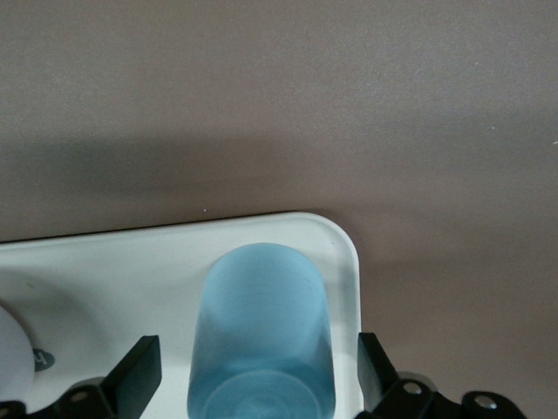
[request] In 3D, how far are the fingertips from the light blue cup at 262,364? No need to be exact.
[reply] 5cm.
